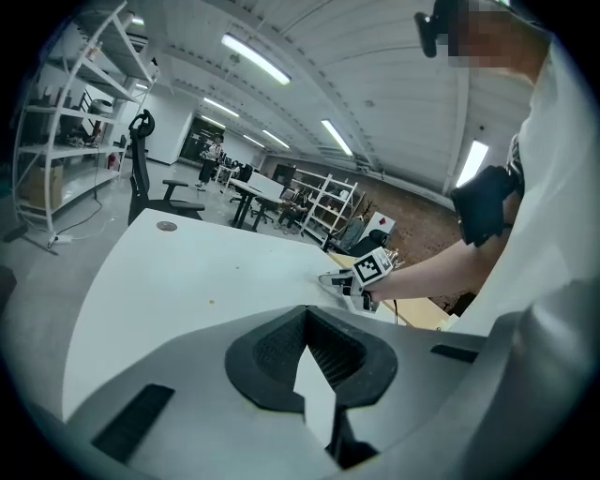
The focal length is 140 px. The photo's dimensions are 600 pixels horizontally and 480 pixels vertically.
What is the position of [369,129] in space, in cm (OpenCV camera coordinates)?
(135.8, -220.6, 230.8)

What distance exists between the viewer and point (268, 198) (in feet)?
6.757

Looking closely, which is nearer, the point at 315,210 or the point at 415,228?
the point at 415,228

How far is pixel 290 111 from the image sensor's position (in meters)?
2.932

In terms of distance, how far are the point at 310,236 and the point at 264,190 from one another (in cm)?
227.6

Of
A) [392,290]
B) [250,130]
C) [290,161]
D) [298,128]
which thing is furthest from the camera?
[290,161]

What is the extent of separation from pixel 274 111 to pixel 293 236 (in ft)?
11.066

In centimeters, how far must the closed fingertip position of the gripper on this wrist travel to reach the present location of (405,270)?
28.9

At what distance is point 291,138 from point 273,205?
325.4cm

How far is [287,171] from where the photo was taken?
4264mm

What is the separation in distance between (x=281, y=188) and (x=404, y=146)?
256.9 centimetres

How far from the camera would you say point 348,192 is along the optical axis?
147.35 inches

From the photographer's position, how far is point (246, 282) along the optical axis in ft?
0.964

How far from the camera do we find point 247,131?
4777 mm

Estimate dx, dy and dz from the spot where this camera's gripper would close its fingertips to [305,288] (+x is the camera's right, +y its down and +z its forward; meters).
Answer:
(-0.002, 0.088, 0.276)

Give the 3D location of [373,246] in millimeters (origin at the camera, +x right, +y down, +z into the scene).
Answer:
(843, 95, 1590)

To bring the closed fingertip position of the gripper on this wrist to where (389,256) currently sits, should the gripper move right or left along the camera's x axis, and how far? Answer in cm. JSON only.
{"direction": "right", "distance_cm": 76.2}

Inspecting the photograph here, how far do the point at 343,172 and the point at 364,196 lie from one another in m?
1.200

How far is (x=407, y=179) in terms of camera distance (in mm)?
3257

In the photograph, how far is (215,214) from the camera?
7.928ft

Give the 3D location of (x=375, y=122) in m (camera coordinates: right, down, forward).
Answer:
(1.332, -2.134, 2.004)

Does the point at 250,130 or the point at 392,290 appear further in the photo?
the point at 250,130

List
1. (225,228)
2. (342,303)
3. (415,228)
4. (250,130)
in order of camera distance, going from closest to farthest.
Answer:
(342,303) < (225,228) < (415,228) < (250,130)

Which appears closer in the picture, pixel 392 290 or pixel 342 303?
pixel 392 290

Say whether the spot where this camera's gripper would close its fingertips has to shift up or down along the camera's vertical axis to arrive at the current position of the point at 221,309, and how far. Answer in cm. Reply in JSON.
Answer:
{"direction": "down", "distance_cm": 6.7}

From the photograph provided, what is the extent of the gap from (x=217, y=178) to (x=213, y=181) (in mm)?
239

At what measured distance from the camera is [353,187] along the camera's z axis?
3488mm
